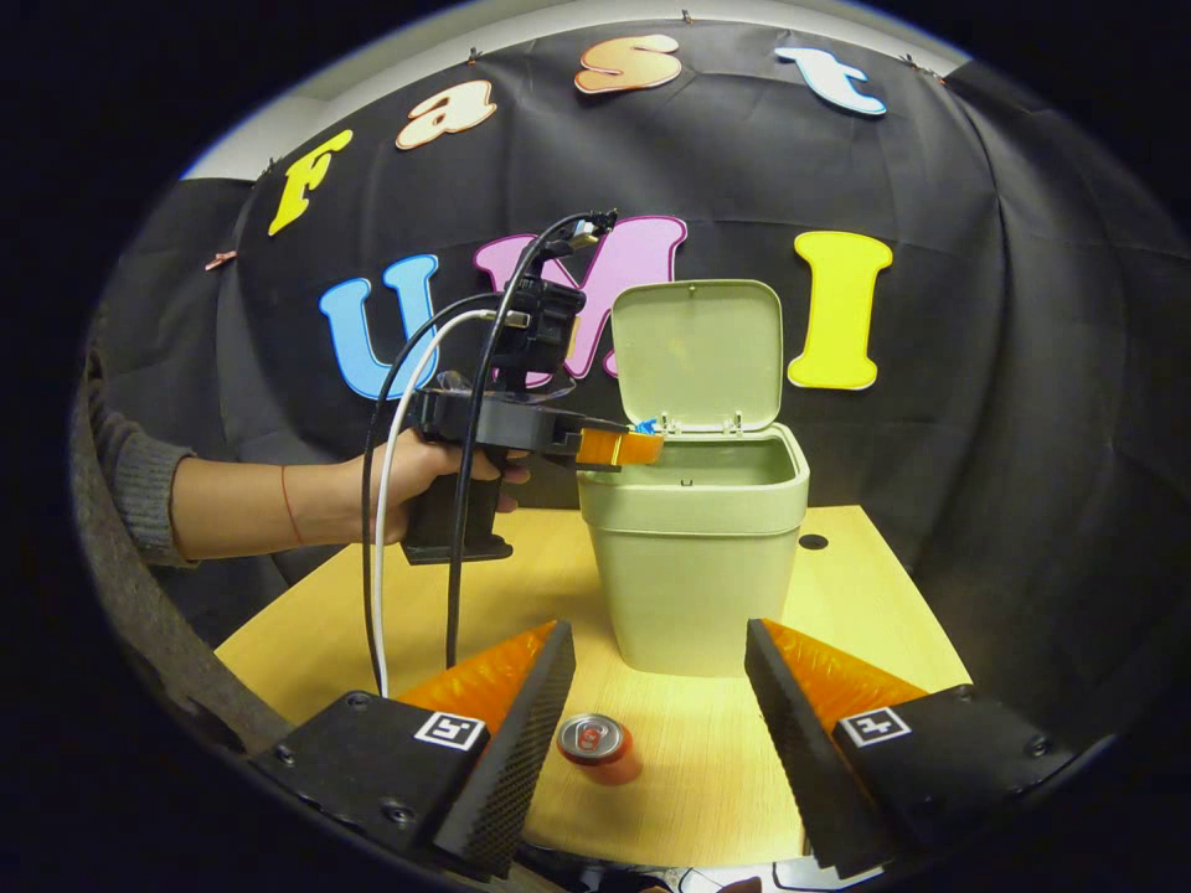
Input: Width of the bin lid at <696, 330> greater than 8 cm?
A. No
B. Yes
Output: B
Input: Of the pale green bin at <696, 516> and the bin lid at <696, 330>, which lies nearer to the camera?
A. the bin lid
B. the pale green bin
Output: B
